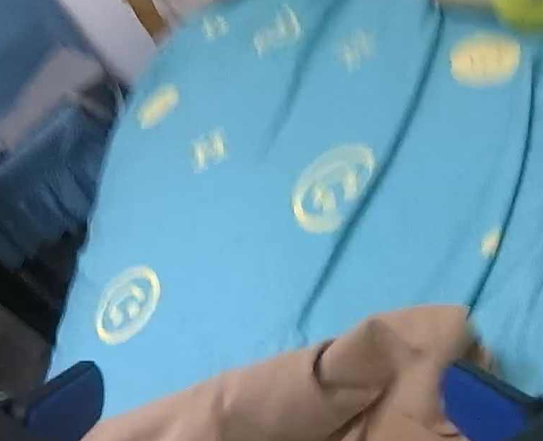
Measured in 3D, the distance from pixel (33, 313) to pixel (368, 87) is 73.3 cm.
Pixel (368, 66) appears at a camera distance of 51.0 cm.
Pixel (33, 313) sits 89.8 cm from the camera.
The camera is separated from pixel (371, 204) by 37.1 cm.
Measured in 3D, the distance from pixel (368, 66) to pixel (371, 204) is 20.1 cm.
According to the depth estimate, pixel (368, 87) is 48.4 cm from the camera.
